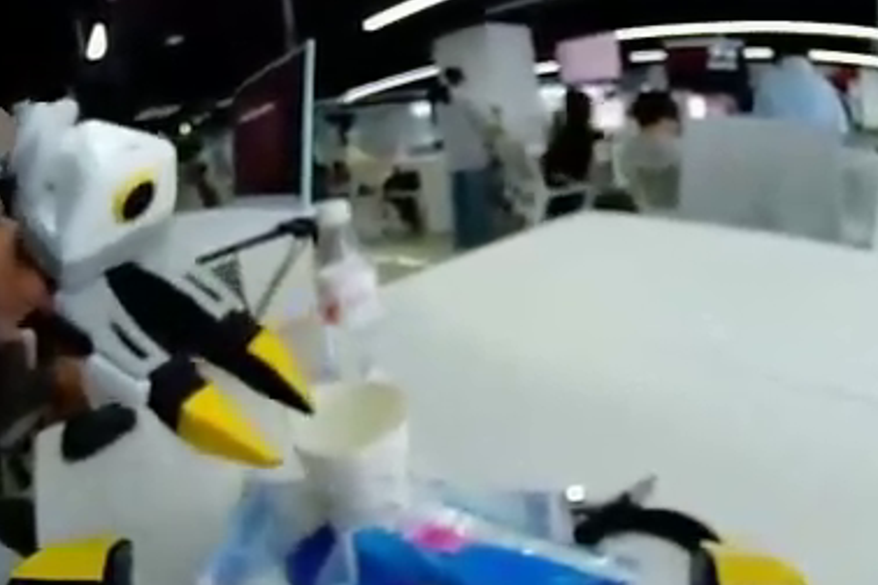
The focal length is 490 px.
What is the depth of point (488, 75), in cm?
493.6
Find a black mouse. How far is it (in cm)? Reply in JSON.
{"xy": [98, 428], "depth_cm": 43.8}
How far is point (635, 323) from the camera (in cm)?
51.2
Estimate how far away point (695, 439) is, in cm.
31.5
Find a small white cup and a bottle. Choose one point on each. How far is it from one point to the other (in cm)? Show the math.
Small white cup: at (347, 493), depth ≈ 24.9 cm
Bottle: at (347, 279), depth ≈ 45.4 cm
Gap in the image plane ≈ 13.6 cm
Depth gap = 45.4 − 24.9 = 20.5 cm
Distance = √(gap in the image plane² + depth gap²) = √(13.6² + 20.5²) = 24.6 cm
